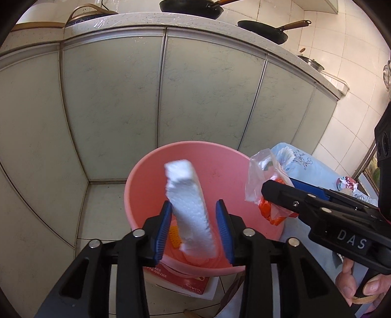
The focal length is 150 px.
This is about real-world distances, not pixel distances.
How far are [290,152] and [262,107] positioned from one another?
0.387 m

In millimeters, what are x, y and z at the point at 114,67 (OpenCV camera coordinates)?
(-268, -309, 385)

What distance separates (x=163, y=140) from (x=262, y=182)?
1.763ft

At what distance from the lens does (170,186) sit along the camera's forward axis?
10.8cm

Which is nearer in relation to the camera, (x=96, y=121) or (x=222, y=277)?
(x=222, y=277)

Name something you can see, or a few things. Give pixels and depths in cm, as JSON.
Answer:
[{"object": "pink bin", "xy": [196, 156], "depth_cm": 29.3}]

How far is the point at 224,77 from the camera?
0.508 meters

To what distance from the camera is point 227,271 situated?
0.375ft

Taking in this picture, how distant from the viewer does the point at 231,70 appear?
1.612 ft

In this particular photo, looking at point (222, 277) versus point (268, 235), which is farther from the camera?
point (222, 277)

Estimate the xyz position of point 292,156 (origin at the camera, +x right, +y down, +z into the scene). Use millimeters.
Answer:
(223, -7, 299)

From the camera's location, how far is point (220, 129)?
2.153ft

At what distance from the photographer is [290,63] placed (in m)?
0.484

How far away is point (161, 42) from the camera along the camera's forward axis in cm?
37.5

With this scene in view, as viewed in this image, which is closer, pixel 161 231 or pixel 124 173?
pixel 161 231

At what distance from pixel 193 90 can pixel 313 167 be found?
17.98 inches

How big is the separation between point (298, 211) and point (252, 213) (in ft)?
0.590

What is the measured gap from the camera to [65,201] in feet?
1.356
